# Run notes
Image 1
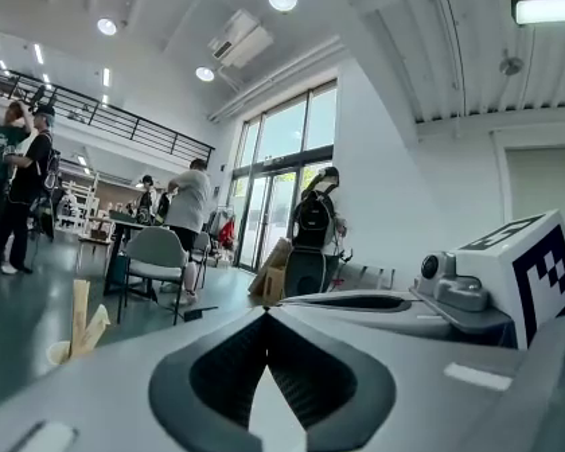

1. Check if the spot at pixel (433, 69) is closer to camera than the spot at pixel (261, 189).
Yes.
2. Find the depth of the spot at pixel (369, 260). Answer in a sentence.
The camera depth at the spot at pixel (369, 260) is 2.64 m.
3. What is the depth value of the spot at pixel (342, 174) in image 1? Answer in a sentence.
From the lens, the spot at pixel (342, 174) in image 1 is about 3.10 m away.
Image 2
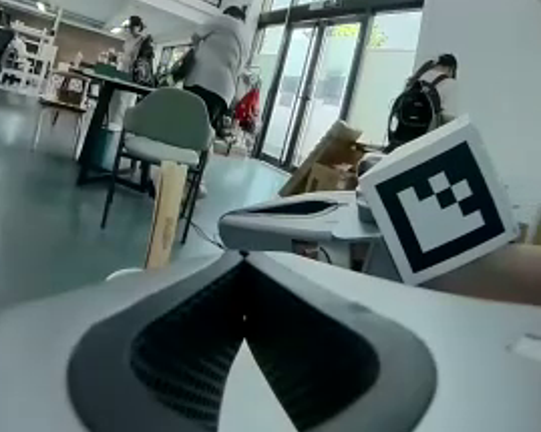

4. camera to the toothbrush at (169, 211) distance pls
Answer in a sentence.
Relative to the camera, the toothbrush at (169, 211) sits at a depth of 0.31 m.
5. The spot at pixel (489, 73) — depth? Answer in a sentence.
The spot at pixel (489, 73) is at a depth of 2.19 m.
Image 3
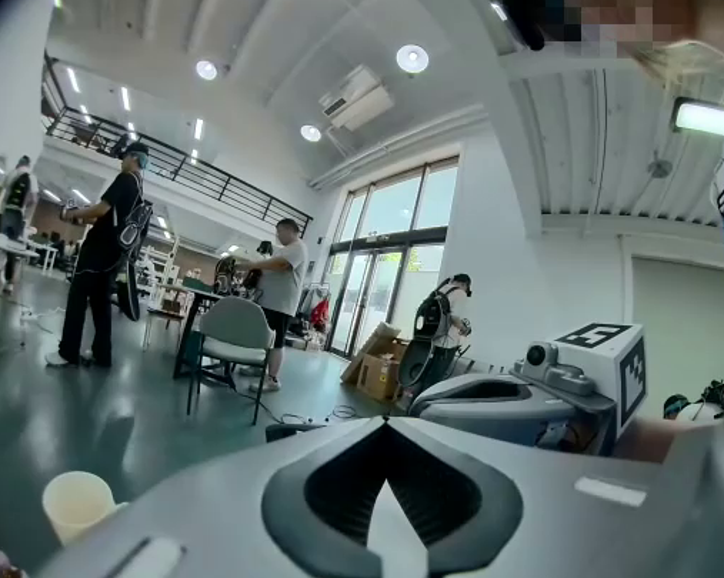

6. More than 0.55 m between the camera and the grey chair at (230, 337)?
Yes.
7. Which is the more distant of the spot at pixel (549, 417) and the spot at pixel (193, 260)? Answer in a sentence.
Of the spot at pixel (549, 417) and the spot at pixel (193, 260), the more distant from the viewpoint is the spot at pixel (193, 260).
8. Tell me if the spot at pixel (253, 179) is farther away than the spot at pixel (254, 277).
Yes.
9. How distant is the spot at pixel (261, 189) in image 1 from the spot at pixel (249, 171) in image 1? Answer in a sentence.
The distance of the spot at pixel (249, 171) in image 1 from the spot at pixel (261, 189) in image 1 is about 0.74 m.
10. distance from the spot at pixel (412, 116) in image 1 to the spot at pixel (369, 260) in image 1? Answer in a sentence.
The segment joining the spot at pixel (412, 116) in image 1 and the spot at pixel (369, 260) in image 1 has a length of 1.93 m.
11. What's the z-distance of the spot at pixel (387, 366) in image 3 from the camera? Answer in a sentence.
The spot at pixel (387, 366) in image 3 has a depth from the camera of 2.31 m.
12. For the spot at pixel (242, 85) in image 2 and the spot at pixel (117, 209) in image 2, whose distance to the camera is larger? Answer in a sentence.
Between the spot at pixel (242, 85) in image 2 and the spot at pixel (117, 209) in image 2, the object deeper in the scene is the spot at pixel (242, 85) in image 2.
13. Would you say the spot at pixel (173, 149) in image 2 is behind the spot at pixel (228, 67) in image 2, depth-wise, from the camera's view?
No.
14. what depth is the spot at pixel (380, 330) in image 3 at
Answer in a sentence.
From the lens, the spot at pixel (380, 330) in image 3 is about 2.65 m away.
